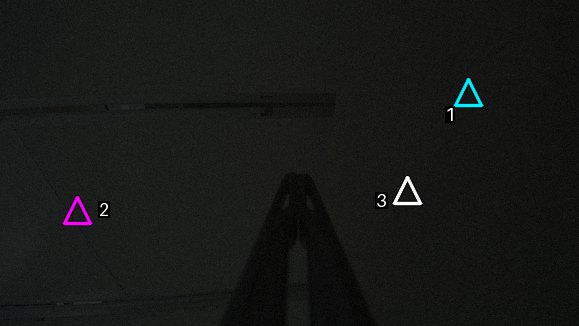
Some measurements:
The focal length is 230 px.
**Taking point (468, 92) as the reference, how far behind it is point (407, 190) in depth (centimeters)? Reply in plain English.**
The additional distance from the camera to point (407, 190), beyond point (468, 92), is 7.1 centimetres.

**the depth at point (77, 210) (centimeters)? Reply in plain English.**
In camera coordinates, point (77, 210) has a depth of 73.0 centimetres.

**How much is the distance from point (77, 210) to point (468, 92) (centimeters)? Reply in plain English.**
The vector from point (77, 210) to point (468, 92) has a length of 101.5 centimetres.

